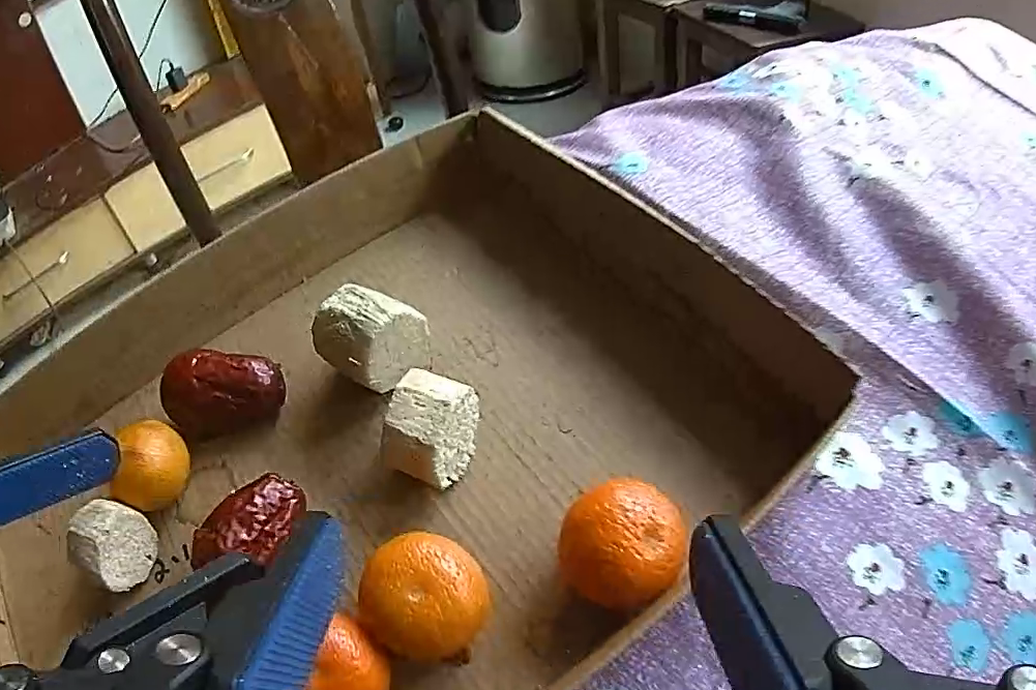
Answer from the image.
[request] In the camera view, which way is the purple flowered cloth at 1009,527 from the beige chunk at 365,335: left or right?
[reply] right
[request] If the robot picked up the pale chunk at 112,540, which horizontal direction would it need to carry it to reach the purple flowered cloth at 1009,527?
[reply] right
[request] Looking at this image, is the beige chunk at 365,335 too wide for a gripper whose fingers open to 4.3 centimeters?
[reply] no
